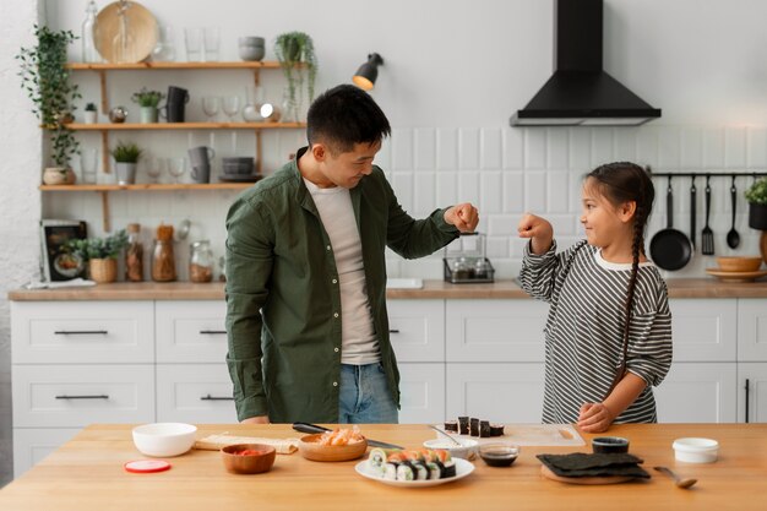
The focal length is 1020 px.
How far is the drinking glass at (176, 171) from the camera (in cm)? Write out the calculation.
Edges: (176, 157), (176, 182)
Real size ≈ 11.9 cm
Size in pixels = 182 − 157 = 25 px
Distance from the camera = focal length × real size / size in pixels = 1020 × 11.9 / 25 = 485.5 cm
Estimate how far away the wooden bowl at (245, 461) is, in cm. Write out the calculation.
Edges: (221, 456), (276, 456)
Real size ≈ 10.2 cm
Size in pixels = 276 − 221 = 55 px
Distance from the camera = focal length × real size / size in pixels = 1020 × 10.2 / 55 = 189.2 cm
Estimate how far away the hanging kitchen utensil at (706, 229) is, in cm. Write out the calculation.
Edges: (707, 175), (707, 256)
Real size ≈ 37.7 cm
Size in pixels = 256 − 175 = 81 px
Distance from the camera = focal length × real size / size in pixels = 1020 × 37.7 / 81 = 474.7 cm
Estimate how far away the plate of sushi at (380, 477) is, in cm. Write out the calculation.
Edges: (354, 470), (475, 467)
Real size ≈ 21.9 cm
Size in pixels = √((475 − 354)² + (470 − 467)²) = 121 px
Distance from the camera = focal length × real size / size in pixels = 1020 × 21.9 / 121 = 184.6 cm
